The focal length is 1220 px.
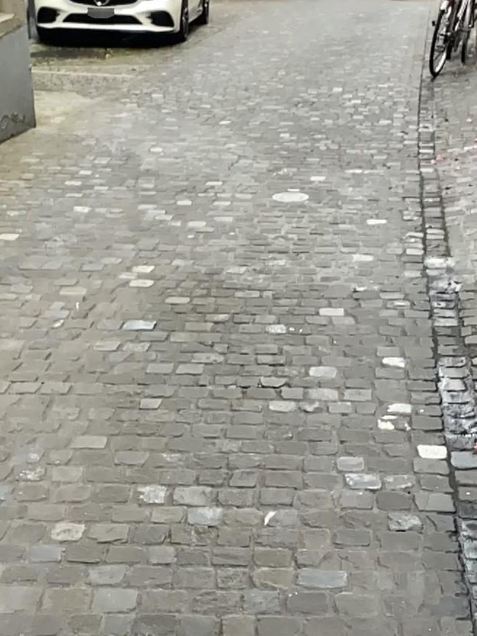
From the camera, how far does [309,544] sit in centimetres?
300

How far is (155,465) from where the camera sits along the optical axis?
3.41 meters

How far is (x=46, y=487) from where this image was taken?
329 cm

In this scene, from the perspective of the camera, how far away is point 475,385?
387cm

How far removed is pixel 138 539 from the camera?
3.03 metres

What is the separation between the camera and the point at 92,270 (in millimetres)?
4963

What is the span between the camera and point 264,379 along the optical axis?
13.0 ft

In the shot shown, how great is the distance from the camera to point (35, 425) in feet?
12.0
